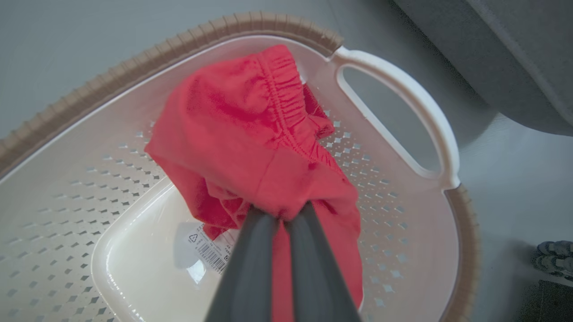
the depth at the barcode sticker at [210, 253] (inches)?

9.4 inches.

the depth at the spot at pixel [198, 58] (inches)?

5.4 inches.

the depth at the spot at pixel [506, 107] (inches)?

10.6 inches.

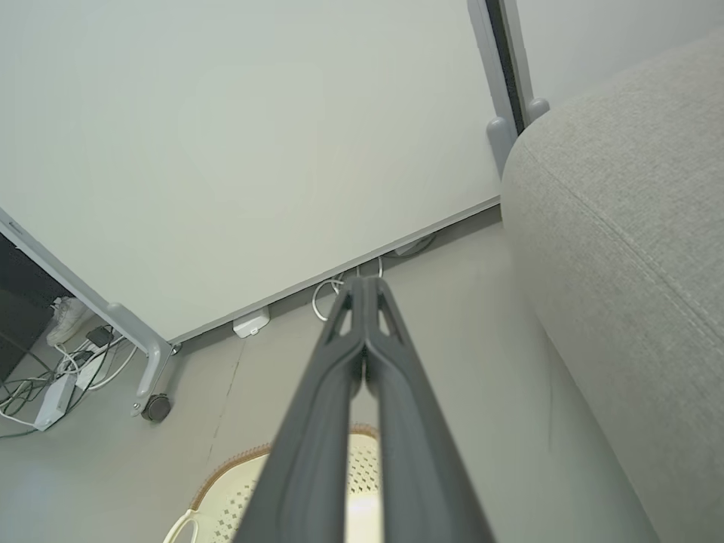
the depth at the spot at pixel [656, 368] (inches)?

8.1 inches.

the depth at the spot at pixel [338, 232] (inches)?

31.6 inches.

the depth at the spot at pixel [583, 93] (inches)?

15.6 inches.

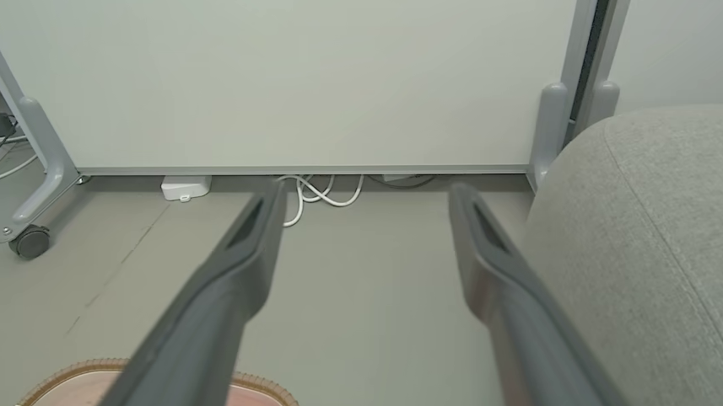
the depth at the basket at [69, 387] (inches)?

16.5 inches.

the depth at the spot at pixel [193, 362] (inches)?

2.6 inches.

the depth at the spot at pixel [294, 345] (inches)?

23.4 inches.

